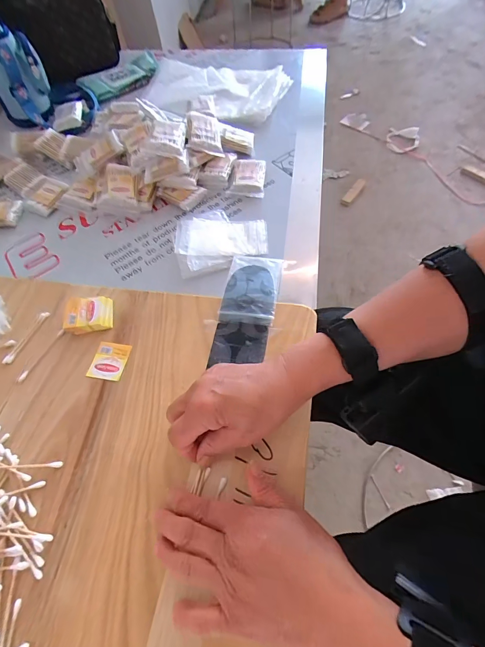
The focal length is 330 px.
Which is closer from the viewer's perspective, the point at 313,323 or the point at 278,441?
the point at 278,441

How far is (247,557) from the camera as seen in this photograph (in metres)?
0.231

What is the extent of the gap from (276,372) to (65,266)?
0.425m

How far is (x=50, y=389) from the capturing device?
0.358 meters

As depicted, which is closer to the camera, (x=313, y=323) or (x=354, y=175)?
(x=313, y=323)

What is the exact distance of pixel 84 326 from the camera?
0.382m

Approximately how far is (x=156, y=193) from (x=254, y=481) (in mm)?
502

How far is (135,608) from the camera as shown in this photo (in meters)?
0.257

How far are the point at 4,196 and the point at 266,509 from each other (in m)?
0.685

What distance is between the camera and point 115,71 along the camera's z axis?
79.7 cm

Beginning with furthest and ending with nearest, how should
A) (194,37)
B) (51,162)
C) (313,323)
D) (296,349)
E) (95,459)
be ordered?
(194,37) > (51,162) > (313,323) > (95,459) > (296,349)

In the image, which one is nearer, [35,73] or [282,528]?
[282,528]

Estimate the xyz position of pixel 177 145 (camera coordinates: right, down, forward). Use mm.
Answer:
(-105, -287, 534)

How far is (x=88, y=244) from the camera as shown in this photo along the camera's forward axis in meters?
0.544

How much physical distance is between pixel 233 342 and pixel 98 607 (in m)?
0.252

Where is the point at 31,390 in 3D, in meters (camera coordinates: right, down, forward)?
(-0.229, 0.073, 0.359)

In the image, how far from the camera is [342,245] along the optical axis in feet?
3.597

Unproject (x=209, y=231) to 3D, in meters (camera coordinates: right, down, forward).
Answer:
(-0.052, -0.142, 0.513)

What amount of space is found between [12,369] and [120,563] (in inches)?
9.34

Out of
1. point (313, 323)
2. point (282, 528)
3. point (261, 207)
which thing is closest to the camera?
point (282, 528)

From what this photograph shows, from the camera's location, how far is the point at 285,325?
0.377 metres

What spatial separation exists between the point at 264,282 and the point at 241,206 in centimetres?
21.4

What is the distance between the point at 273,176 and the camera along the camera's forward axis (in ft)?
1.924
